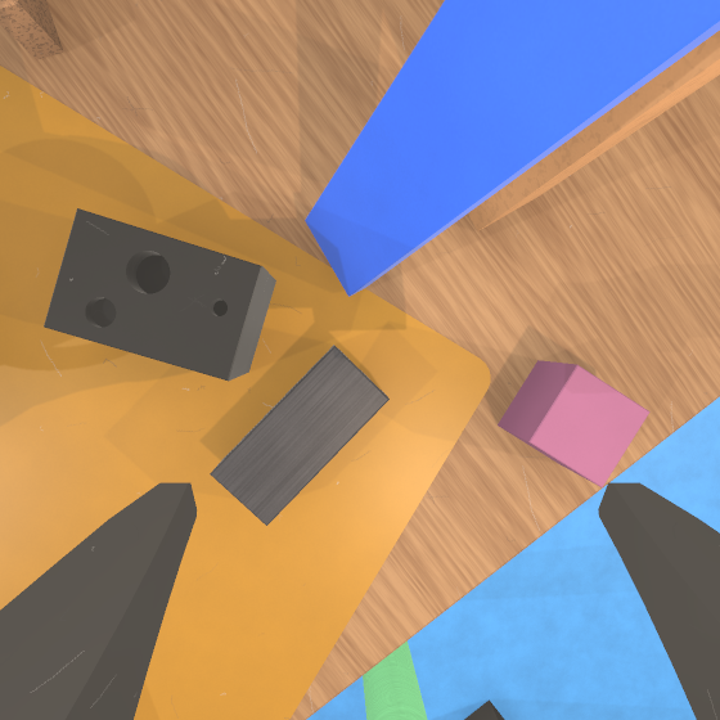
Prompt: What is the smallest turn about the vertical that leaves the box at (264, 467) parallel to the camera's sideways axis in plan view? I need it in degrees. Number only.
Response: 46

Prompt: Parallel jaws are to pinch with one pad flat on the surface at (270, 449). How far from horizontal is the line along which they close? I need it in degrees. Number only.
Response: 90

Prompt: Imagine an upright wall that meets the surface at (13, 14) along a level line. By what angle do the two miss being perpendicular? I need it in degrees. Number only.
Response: 90

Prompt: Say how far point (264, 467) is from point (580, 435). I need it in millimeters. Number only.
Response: 136

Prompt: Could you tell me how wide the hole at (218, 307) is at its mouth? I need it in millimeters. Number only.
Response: 7

